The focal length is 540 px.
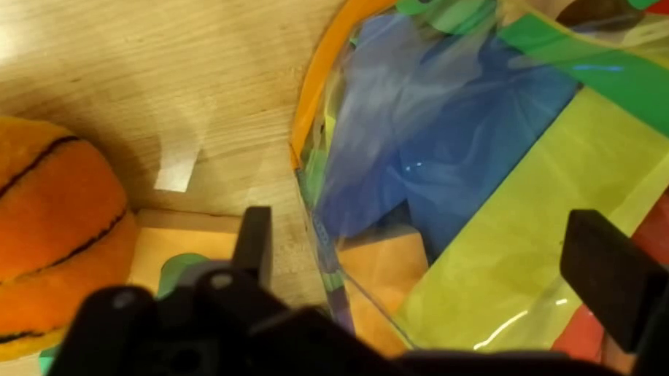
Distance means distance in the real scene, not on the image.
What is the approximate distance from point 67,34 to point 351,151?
6.87 inches

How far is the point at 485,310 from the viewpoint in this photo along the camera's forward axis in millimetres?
193

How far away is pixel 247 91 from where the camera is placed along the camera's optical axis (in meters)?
0.315

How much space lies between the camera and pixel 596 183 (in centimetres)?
18.1

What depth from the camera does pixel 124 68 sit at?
0.300 metres

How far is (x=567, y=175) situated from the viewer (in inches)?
7.30

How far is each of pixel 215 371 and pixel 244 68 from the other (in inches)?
8.74

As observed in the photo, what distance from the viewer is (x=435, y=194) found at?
8.42 inches

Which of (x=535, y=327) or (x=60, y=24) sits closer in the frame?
(x=535, y=327)

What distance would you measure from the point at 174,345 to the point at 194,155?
0.781ft

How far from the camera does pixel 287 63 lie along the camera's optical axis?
0.308m

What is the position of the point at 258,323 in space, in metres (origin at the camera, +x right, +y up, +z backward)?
(-0.014, -0.024, -0.096)

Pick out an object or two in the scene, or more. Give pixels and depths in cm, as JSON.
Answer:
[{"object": "long yellow block", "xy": [532, 191], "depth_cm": 19.1}]

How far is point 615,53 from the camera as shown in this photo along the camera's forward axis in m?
0.147

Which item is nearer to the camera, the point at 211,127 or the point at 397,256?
the point at 397,256

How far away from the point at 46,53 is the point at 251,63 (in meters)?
0.113

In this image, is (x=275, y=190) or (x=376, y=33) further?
(x=275, y=190)

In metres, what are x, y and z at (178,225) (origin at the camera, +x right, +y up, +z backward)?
(-0.100, -0.024, -0.341)
